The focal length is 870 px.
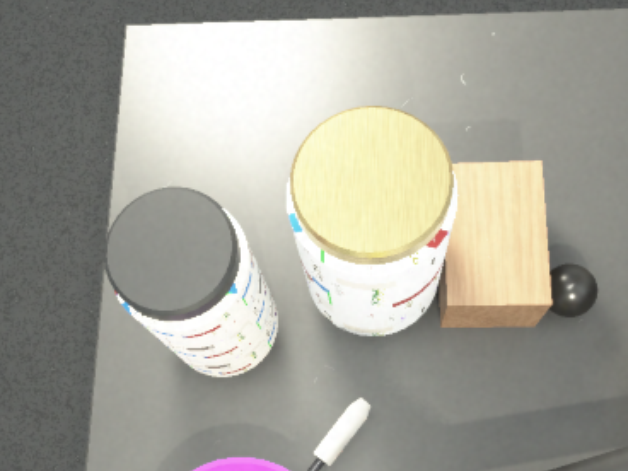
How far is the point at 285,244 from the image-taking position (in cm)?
54.3

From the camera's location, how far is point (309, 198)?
0.388 meters

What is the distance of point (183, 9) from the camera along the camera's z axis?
163.3 centimetres

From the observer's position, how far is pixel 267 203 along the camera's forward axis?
55.3 centimetres

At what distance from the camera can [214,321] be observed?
1.304 feet

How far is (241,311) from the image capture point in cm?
41.7

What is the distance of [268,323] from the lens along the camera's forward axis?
48.5 cm

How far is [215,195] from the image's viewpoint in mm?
557
